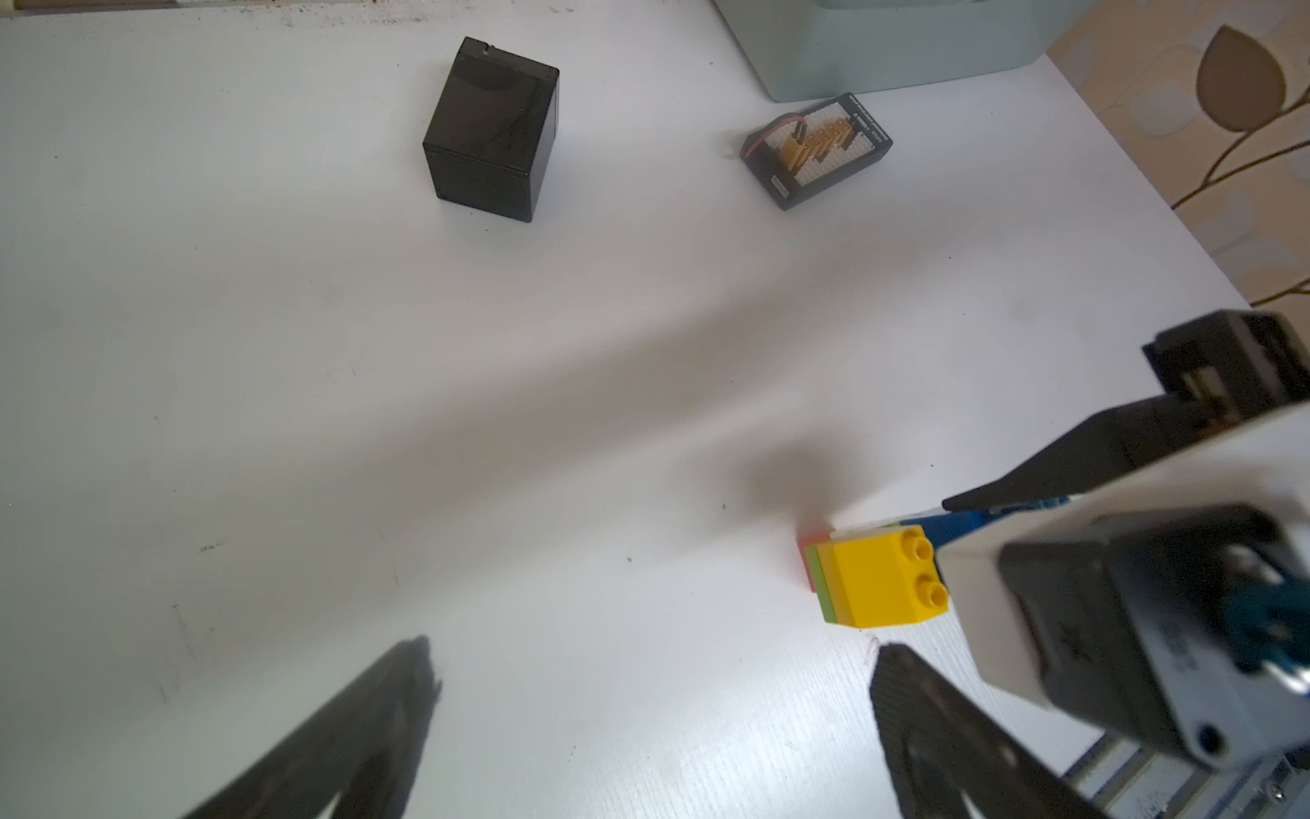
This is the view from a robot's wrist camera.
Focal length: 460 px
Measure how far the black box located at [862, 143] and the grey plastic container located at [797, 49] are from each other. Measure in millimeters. 97 mm
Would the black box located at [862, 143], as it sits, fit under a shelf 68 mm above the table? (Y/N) Y
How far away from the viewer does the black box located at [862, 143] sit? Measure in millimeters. 422 mm
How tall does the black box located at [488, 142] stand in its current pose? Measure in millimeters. 47 mm
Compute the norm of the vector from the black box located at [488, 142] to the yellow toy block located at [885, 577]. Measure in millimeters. 325 mm
